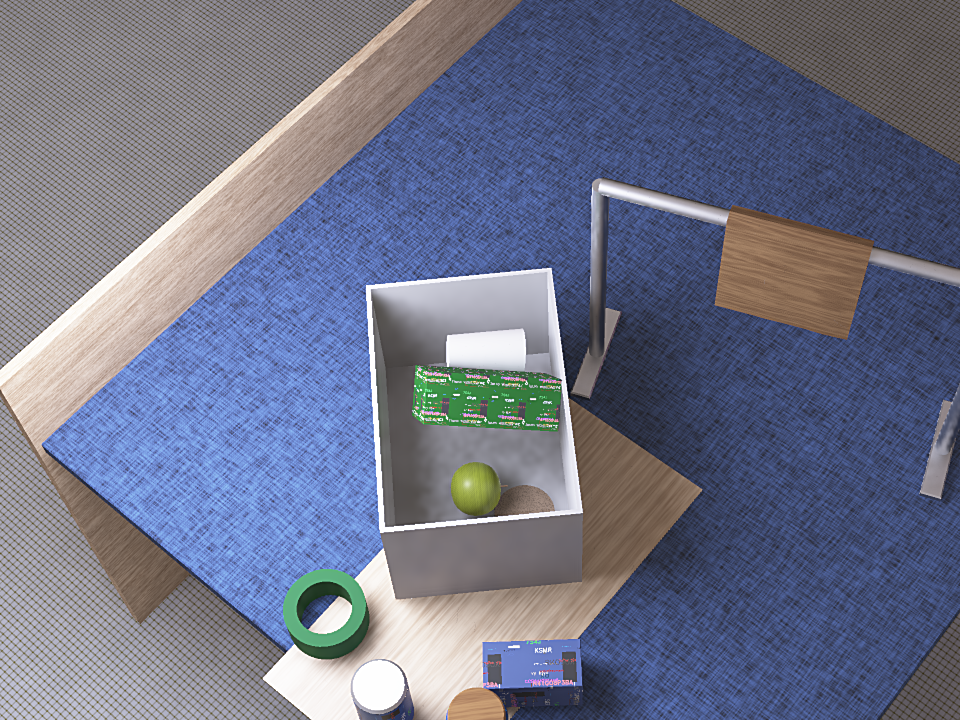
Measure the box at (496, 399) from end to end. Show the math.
Real size ≈ 19.4 cm
Endpoints: (414, 394), (559, 403)
Size in the image = √((559 − 414)² + (403 − 394)²) = 145 px
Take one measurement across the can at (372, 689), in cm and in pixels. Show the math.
Real size ≈ 7.6 cm
Endpoints: (350, 689), (409, 689)
Size in the image = 409 − 350 = 59 px
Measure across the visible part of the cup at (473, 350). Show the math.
Real size ≈ 10.9 cm
Endpoints: (446, 350), (525, 350)
Size in the image = 525 − 446 = 79 px
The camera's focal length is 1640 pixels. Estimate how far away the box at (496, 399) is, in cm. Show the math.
Depth = focal length × real size ÷ size in the image = 1640 × 19.4 ÷ 145 = 219.4 cm
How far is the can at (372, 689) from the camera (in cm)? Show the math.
Depth = focal length × real size ÷ size in the image = 1640 × 7.6 ÷ 59 = 211.3 cm
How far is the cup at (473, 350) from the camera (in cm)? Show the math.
Depth = focal length × real size ÷ size in the image = 1640 × 10.9 ÷ 79 = 226.3 cm
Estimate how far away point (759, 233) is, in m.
2.051
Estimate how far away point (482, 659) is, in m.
2.226
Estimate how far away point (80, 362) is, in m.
2.396
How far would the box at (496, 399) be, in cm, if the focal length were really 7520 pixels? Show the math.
Depth = focal length × real size ÷ size in the image = 7520 × 19.4 ÷ 145 = 1006.1 cm
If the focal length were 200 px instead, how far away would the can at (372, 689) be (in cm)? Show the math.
Depth = focal length × real size ÷ size in the image = 200 × 7.6 ÷ 59 = 25.8 cm
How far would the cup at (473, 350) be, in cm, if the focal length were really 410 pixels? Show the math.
Depth = focal length × real size ÷ size in the image = 410 × 10.9 ÷ 79 = 56.6 cm
